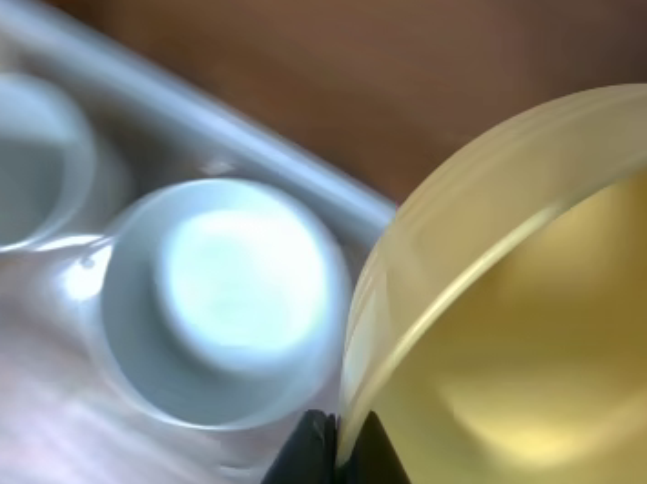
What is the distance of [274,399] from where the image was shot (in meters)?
0.34

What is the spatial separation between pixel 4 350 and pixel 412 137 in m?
0.26

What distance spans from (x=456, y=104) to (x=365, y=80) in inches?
2.18

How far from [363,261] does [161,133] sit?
0.453 ft

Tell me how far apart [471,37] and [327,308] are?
0.593 ft

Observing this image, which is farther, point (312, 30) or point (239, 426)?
point (312, 30)

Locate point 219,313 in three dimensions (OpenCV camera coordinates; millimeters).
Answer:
(-59, 41, 338)

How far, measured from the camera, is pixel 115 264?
0.31 metres

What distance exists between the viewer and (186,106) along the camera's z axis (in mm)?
344

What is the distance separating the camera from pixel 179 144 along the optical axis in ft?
1.12

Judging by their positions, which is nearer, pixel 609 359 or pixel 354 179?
pixel 609 359

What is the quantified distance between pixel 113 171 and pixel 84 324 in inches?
3.49

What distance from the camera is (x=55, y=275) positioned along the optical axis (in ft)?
1.11

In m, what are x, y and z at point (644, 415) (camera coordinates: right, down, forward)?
(0.081, 0.044, 0.147)

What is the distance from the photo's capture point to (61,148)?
10.83 inches

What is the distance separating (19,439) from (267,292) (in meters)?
0.16

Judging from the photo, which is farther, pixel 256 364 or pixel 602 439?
pixel 256 364

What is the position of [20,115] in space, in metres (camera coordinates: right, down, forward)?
(-0.136, -0.057, 0.267)

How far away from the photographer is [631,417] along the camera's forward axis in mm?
148

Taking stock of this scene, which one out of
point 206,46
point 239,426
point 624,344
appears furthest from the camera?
point 206,46

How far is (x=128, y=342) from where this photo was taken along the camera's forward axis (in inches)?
12.18

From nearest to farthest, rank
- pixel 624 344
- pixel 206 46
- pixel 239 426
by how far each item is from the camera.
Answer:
pixel 624 344
pixel 239 426
pixel 206 46

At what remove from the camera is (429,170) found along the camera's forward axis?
1.128 feet
